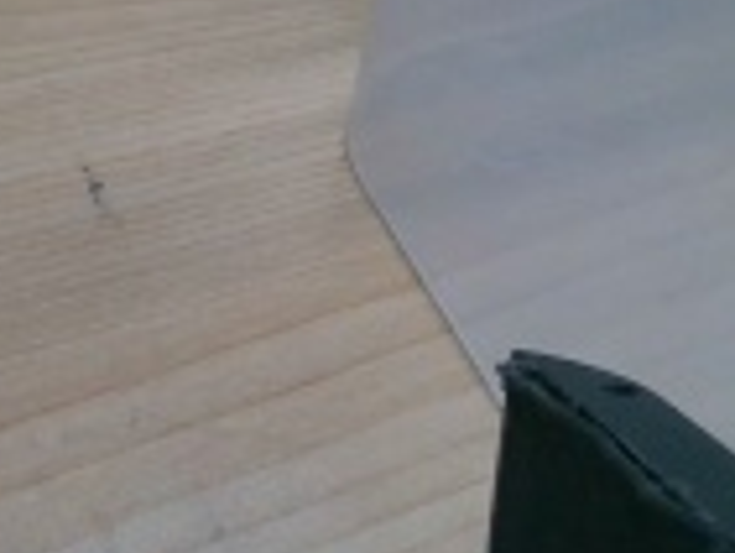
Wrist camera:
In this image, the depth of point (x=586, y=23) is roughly 15.2 cm.
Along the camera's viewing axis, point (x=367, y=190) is 21.6 cm out.
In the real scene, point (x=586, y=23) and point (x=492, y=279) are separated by 4.7 cm, point to point.
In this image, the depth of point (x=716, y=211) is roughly 14.1 cm.
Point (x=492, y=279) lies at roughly 18.6 cm from the camera.
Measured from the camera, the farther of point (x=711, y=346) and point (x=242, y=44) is point (x=242, y=44).
